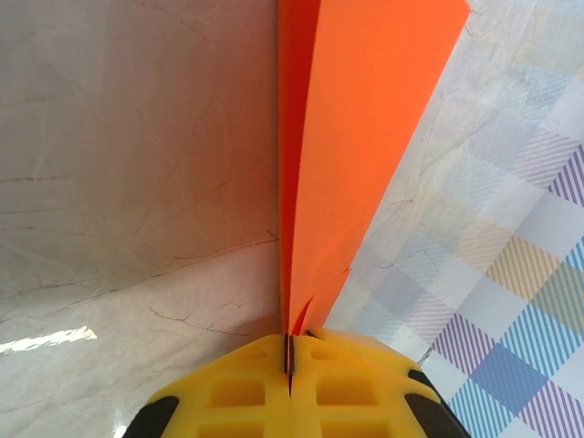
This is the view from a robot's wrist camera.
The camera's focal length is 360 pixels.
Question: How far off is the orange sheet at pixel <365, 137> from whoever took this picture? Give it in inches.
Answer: I'd say 4.5 in.

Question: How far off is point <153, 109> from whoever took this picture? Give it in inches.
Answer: I'd say 2.8 in.

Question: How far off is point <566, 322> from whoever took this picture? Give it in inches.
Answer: I'd say 22.3 in.

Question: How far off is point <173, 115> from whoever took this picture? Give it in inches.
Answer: I'd say 2.9 in.

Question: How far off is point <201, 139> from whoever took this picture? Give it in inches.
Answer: I'd say 3.2 in.

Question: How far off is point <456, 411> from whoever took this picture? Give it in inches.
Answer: I'd say 26.1 in.

